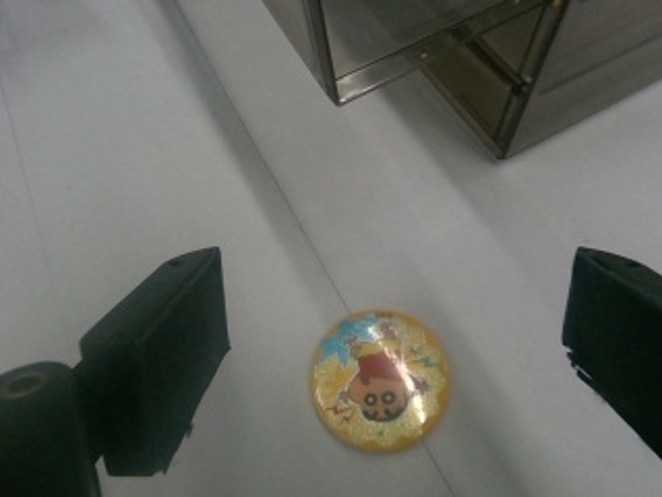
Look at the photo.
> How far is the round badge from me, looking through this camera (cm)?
~14.2 centimeters
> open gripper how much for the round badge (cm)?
~4.4 centimeters
